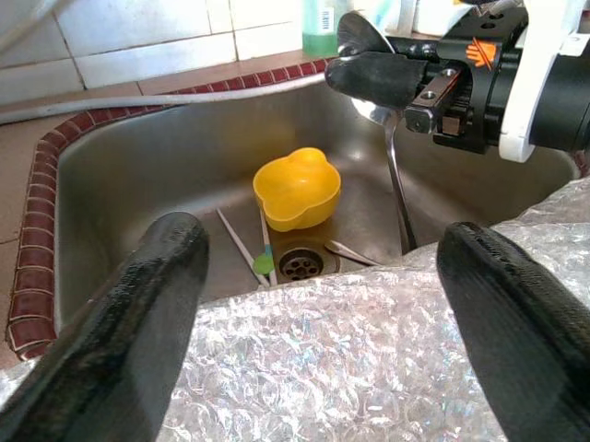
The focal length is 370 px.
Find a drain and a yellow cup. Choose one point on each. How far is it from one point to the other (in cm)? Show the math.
Drain: pixel (300, 263), depth: about 43.3 cm
Yellow cup: pixel (297, 187), depth: about 47.1 cm
Difference across the image: about 9.3 cm
Depth difference = 47.1 - 43.3 = 3.8 cm
Total distance = sqrt(difference across the image^2 + depth difference^2) = sqrt(9.3^2 + 3.8^2) = 10.0 cm
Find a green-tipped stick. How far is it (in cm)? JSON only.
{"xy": [267, 250], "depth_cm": 44.0}
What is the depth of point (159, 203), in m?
0.455
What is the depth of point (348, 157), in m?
0.547
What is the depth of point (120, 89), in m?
0.440
